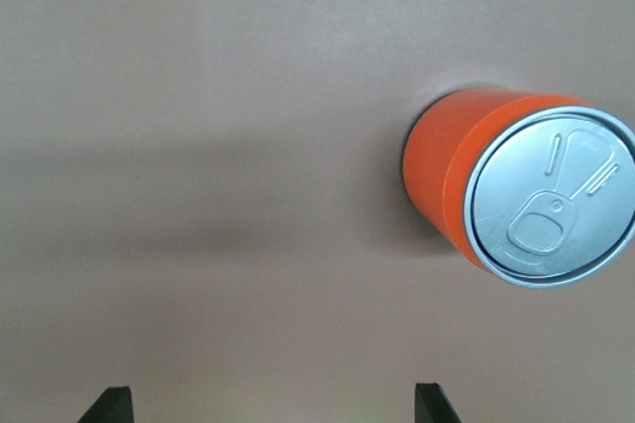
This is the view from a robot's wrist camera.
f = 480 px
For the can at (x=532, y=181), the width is 164 millimetres.
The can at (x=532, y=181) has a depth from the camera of 413 millimetres.
